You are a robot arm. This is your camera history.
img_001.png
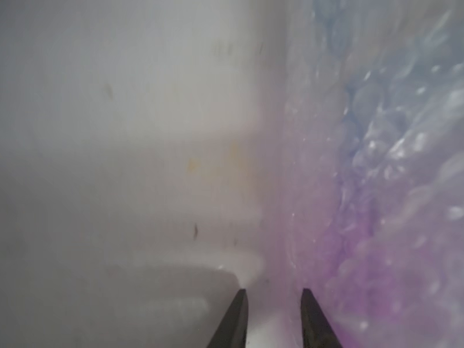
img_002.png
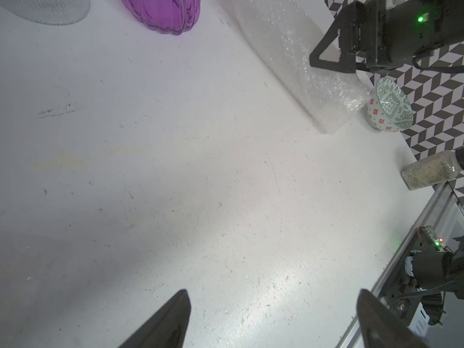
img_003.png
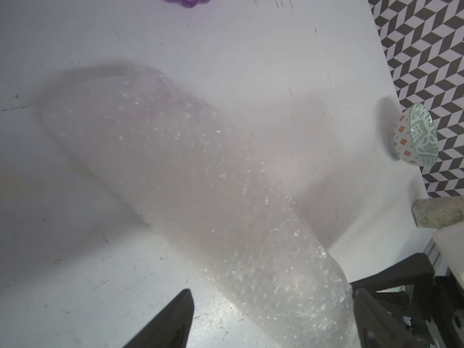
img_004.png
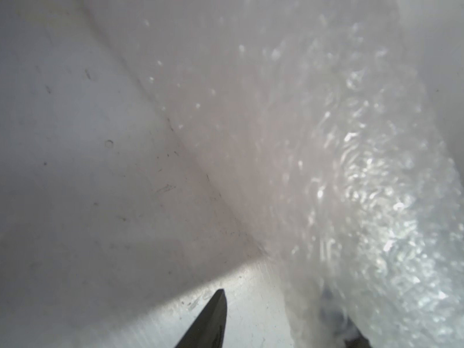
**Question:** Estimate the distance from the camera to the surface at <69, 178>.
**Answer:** Roughly 100mm from the viewpoint.

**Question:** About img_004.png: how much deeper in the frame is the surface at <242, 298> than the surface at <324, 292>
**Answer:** 25mm more distance.

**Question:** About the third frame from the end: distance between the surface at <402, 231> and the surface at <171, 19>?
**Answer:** Close to 558mm.

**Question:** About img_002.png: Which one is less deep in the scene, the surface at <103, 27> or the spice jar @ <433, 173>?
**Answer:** Pretty sure it's the surface at <103, 27>.

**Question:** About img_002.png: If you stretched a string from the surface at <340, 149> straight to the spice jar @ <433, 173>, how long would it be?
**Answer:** Just about 210mm.

